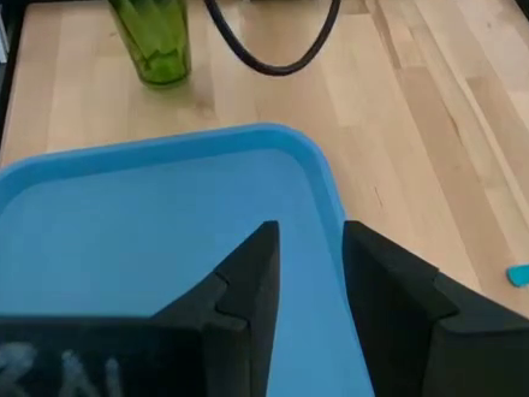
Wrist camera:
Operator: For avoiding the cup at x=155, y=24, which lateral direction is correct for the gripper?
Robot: right
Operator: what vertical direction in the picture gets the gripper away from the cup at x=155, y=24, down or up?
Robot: down
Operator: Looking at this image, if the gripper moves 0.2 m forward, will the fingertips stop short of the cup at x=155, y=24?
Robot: yes
